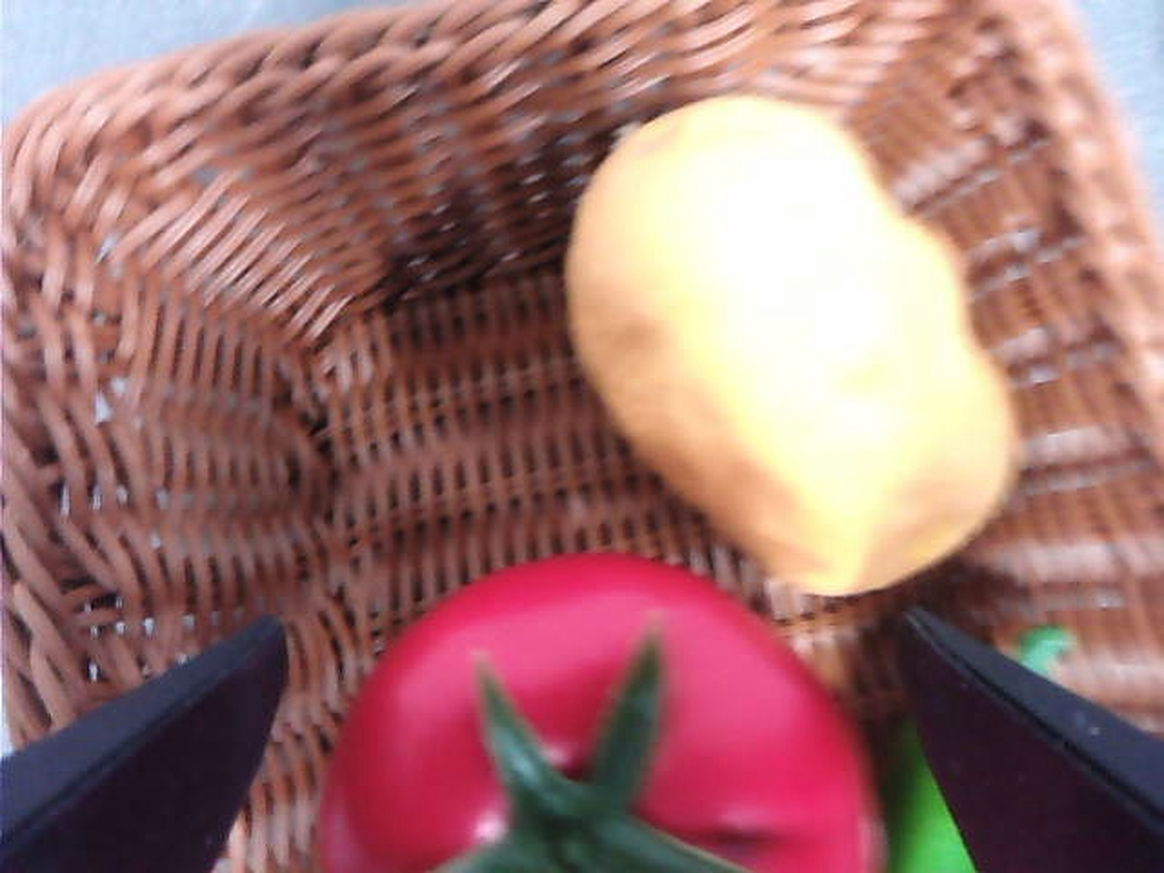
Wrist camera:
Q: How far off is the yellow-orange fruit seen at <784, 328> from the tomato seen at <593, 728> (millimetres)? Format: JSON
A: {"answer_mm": 68}
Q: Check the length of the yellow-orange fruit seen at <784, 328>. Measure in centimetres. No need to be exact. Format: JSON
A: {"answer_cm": 9}
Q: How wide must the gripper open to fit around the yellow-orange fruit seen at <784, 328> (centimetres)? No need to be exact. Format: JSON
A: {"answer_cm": 6}
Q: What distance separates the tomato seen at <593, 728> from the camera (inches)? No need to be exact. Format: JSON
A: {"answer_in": 4}
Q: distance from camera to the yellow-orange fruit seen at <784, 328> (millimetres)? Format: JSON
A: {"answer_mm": 133}
